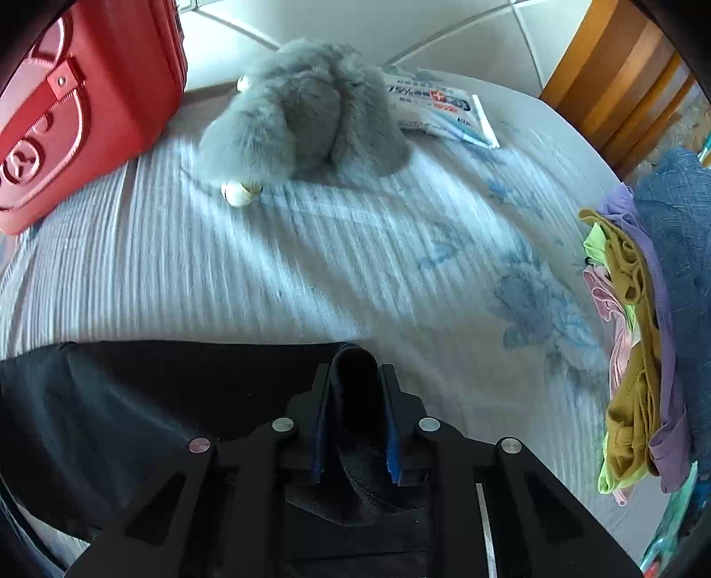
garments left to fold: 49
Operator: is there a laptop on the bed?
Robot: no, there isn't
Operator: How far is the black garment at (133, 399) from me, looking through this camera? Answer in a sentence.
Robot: The picture puts the black garment at (133, 399) at a depth of 113 mm.
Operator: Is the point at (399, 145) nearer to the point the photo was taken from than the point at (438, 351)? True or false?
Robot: False.
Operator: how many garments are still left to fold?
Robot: there are 49 garments left to fold.
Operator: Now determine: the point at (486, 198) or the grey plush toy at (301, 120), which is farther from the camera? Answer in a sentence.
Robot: Measured from the camera, the farther of the point at (486, 198) and the grey plush toy at (301, 120) is the point at (486, 198).
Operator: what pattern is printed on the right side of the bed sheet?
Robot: blue flowers
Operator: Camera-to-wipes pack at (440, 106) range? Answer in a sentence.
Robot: Along the camera's viewing axis, the wipes pack at (440, 106) is 189 mm out.
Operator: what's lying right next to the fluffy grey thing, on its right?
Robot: a small white plastic packet
